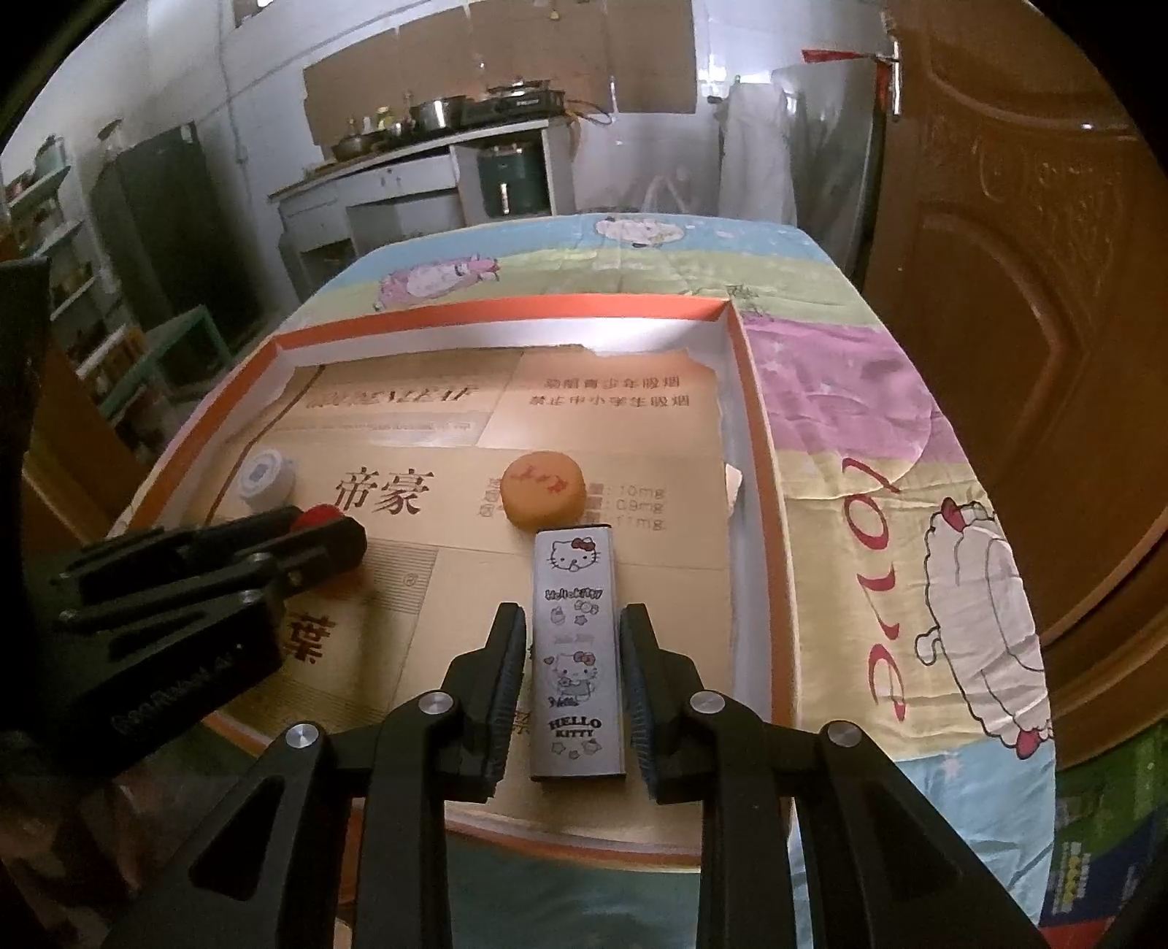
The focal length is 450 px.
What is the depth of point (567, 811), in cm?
10.1
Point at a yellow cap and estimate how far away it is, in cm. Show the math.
Pixel: (544, 488)
Endpoints: (501, 500), (584, 481)
Size in pixels = sqrt((584 - 501)**2 + (500 - 481)**2) = 85 px
Physical size ~ 3.0 cm
Depth = focal length * physical size / size in pixels = 450 * 3.0 / 85 = 15.9 cm
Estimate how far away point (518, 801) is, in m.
0.10
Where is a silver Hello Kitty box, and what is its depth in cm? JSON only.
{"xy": [577, 650], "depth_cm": 11.9}
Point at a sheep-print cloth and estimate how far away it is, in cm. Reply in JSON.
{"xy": [875, 453], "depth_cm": 17.3}
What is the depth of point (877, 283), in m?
0.71
